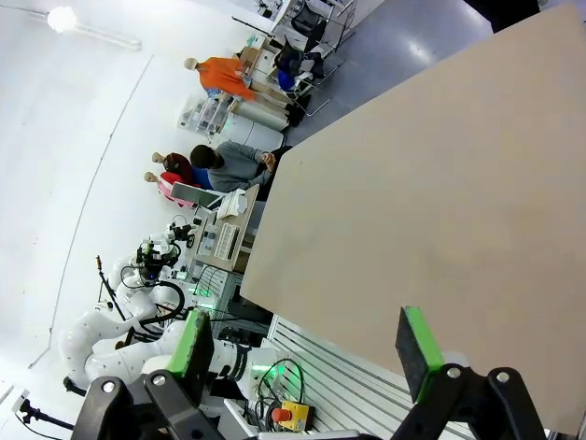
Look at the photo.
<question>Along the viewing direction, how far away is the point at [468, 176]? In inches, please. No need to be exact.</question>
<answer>That's 18 inches.</answer>
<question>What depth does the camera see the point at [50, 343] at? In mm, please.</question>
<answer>3597 millimetres.</answer>
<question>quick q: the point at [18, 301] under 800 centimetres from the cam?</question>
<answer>Yes</answer>
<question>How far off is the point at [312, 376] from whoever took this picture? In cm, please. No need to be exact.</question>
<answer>Depth: 89 centimetres.</answer>
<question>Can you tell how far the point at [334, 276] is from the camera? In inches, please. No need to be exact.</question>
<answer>About 28 inches from the camera.</answer>
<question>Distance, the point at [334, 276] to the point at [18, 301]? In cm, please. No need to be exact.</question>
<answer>It comes to 479 centimetres.</answer>
